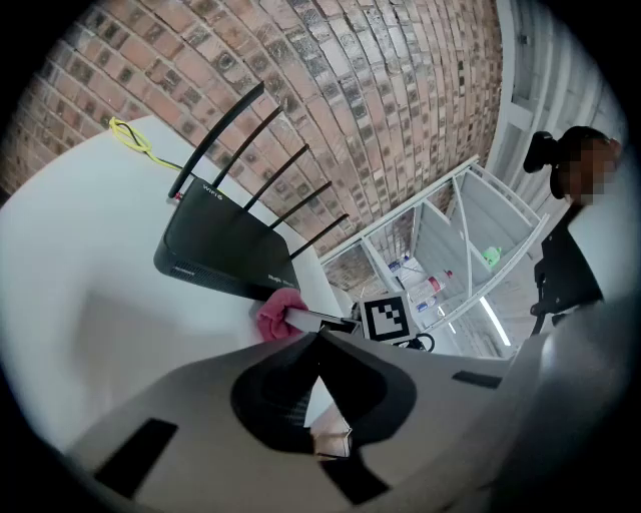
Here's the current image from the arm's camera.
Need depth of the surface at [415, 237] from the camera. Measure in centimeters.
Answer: Its depth is about 121.3 cm.
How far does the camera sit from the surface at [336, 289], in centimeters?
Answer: Estimated at 143.4 cm.
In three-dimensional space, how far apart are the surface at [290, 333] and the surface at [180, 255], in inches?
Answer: Roughly 7.6 in.
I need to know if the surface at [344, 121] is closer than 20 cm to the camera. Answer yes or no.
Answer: No
